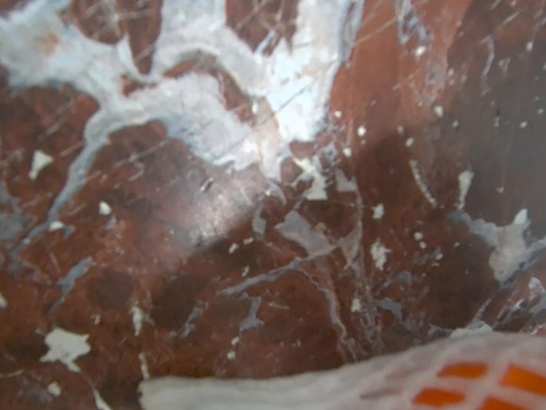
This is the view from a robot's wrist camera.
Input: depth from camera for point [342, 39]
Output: The depth is 7.7 centimetres.
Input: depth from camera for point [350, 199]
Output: The depth is 9.2 centimetres.
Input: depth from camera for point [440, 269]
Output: The depth is 11.6 centimetres.
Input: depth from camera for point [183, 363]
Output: The depth is 8.5 centimetres.
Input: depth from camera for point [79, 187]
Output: The depth is 6.2 centimetres.
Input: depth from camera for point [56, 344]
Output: The depth is 6.8 centimetres.
